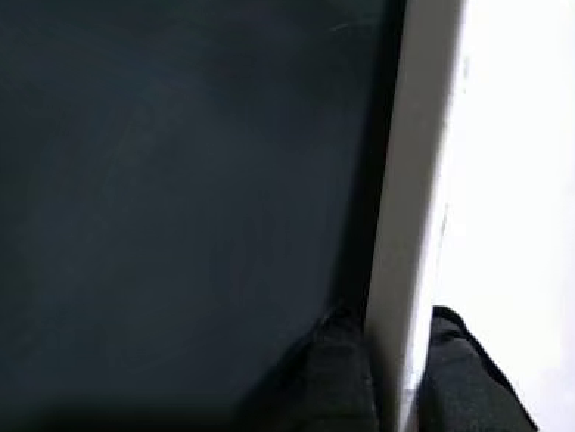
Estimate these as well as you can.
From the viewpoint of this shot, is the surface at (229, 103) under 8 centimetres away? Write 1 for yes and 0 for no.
0

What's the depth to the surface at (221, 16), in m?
0.123 metres.

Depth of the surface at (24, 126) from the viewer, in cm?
The surface at (24, 126) sits about 10.2 centimetres away.

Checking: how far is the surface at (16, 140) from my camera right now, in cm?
It's 10.1 centimetres away.

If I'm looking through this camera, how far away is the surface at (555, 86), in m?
0.172 metres or so.

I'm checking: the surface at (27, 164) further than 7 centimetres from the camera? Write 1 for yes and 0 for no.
1

